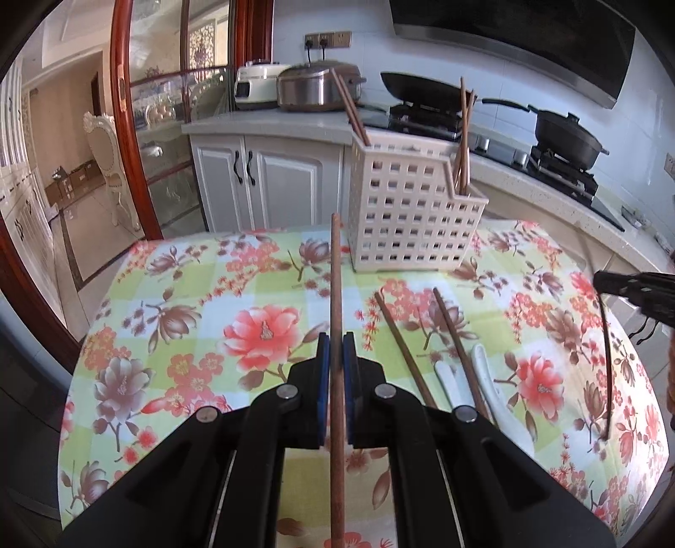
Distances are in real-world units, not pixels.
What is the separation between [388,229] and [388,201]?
0.032m

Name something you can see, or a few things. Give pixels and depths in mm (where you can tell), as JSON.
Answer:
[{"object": "kitchen counter", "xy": [270, 122], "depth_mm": 649}, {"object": "white perforated utensil basket", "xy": [405, 207], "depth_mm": 245}, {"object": "brown wooden chopstick", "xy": [336, 295]}, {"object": "thin dark chopstick", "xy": [608, 362]}, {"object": "floral cloth", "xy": [190, 320], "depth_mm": 240}]

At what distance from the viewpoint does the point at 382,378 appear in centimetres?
8.8

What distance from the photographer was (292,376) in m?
0.090

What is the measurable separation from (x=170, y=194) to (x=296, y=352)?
127.8cm

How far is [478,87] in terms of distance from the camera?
698 mm

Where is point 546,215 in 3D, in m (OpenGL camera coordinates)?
(0.447, 0.132, -0.408)

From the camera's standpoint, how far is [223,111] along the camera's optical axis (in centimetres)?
114.7

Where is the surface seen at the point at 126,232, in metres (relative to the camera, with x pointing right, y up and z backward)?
(-1.795, 0.389, -1.667)

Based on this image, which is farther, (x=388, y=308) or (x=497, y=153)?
(x=497, y=153)

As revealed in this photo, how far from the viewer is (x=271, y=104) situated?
92.1 centimetres

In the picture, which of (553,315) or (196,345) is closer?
(196,345)

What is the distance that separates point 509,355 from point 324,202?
25.07 inches

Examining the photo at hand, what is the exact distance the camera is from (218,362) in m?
0.209

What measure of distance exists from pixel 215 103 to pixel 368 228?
54.77 inches

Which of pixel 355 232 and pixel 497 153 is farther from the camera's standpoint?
pixel 497 153

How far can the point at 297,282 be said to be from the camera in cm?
28.9

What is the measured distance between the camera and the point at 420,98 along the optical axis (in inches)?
22.81
